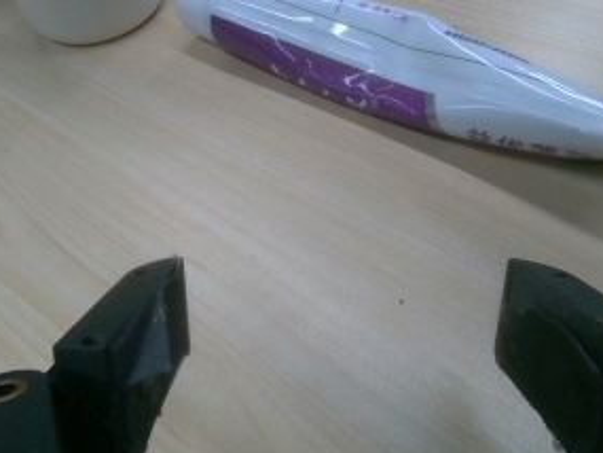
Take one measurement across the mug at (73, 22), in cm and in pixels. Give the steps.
Physical span ~ 5.3 cm
Endpoints: (30, 22), (142, 22)
Span in the image = 142 - 30 = 112 px
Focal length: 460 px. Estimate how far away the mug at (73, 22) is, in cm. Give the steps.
Distance = focal length * physical span / span in the image = 460 * 5.3 / 112 = 21.8 cm
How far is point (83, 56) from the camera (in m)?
0.222
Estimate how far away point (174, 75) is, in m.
0.208
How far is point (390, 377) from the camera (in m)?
0.130
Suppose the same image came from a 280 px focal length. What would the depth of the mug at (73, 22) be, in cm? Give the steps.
Distance = focal length * physical span / span in the image = 280 * 5.3 / 112 = 13.2 cm
